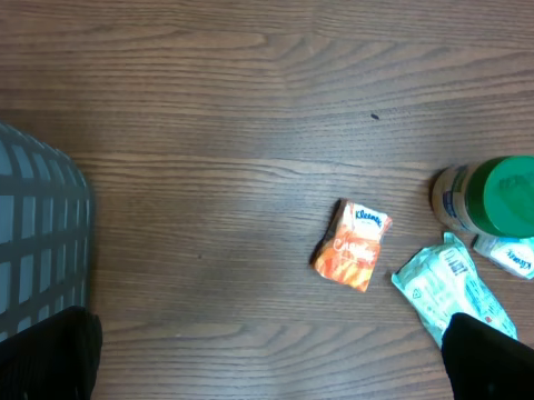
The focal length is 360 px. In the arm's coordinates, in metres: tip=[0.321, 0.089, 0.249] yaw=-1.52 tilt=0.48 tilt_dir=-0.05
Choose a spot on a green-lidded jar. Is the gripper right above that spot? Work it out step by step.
Green-lidded jar: at (498, 195)
Where the gripper would land: (254, 239)
Offset right in the image ≈ 0.187 m
Offset up in the image ≈ 0.043 m
Image right, in the arm's axes = (cos(yaw), sin(yaw)) = (cos(-1.52), sin(-1.52)) = (0.051, -0.999)
Image up, in the arm's axes = (-sin(yaw), cos(yaw)) = (0.999, 0.051)
Move = offset right * image right + offset up * image up = 0.187 * (0.051, -0.999) + 0.043 * (0.999, 0.051) = (0.052, -0.185) m
Goal = tip + move = (0.321, 0.089) + (0.052, -0.185) = (0.373, -0.096) m
Length of the move = sqrt(0.052^2 + (-0.185)^2) = 0.192 m
Lined up (within 0.02 m)? 0.192 >= 0.02, so no
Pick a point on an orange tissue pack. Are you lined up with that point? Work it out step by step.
Orange tissue pack: at (346, 260)
Where the gripper would land: (254, 239)
Offset right in the image ≈ 0.083 m
Offset up in the image ≈ -0.016 m
Image right, in the arm's axes = (cos(yaw), sin(yaw)) = (cos(-1.52), sin(-1.52)) = (0.051, -0.999)
Image up, in the arm's axes = (-sin(yaw), cos(yaw)) = (0.999, 0.051)
Move = offset right * image right + offset up * image up = 0.083 * (0.051, -0.999) + (-0.016) * (0.999, 0.051) = (-0.012, -0.084) m
Goal = tip + move = (0.321, 0.089) + (-0.012, -0.084) = (0.309, 0.005) m
Length of the move = sqrt((-0.012)^2 + (-0.084)^2) = 0.085 m
Lined up (within 0.02 m)? 0.085 >= 0.02, so no
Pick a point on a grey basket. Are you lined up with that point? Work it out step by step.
Grey basket: at (5, 203)
Where the gripper would land: (254, 239)
Offset right in the image ≈ -0.137 m
Offset up in the image ≈ 0.032 m
Image right, in the arm's axes = (cos(yaw), sin(yaw)) = (cos(-1.52), sin(-1.52)) = (0.051, -0.999)
Image up, in the arm's axes = (-sin(yaw), cos(yaw)) = (0.999, 0.051)
Move = offset right * image right + offset up * image up = -0.137 * (0.051, -0.999) + 0.032 * (0.999, 0.051) = (0.025, 0.138) m
Goal = tip + move = (0.321, 0.089) + (0.025, 0.138) = (0.346, 0.227) m
Length of the move = sqrt(0.025^2 + 0.138^2) = 0.140 m
Lined up (within 0.02 m)? 0.140 >= 0.02, so no
